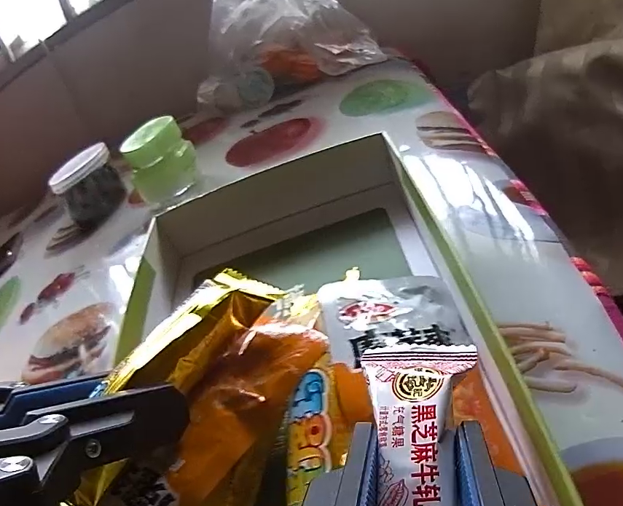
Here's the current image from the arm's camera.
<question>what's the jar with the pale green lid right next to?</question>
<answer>It's next to a dark jar with a whitish lid.</answer>
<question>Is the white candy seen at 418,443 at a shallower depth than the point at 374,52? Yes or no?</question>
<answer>yes</answer>
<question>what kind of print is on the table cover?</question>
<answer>It has pictures of food on it, including burgers and red fruit, on a pale background.</answer>
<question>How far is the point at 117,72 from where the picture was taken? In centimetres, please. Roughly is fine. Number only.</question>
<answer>60</answer>
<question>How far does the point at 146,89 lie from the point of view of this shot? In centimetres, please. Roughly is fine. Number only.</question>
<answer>61</answer>
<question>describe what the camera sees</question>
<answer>A gripper holds a small wrapped snack over an open box of colorful packets, on a table with a food-print cover and a couple of jars.</answer>
